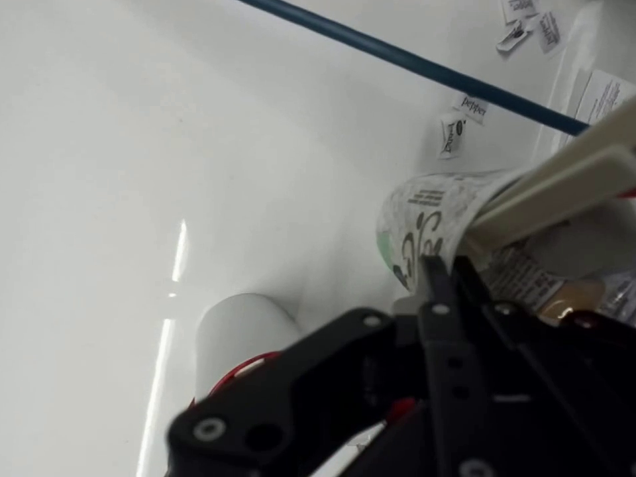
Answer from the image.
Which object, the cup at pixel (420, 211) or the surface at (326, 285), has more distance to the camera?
the surface at (326, 285)
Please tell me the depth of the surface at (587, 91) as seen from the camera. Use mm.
424 mm
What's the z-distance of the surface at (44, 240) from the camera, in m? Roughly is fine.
0.33 m
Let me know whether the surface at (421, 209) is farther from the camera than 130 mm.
yes
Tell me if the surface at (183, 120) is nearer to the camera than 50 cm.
yes
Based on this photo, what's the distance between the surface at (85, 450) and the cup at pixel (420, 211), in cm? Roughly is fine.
32 cm
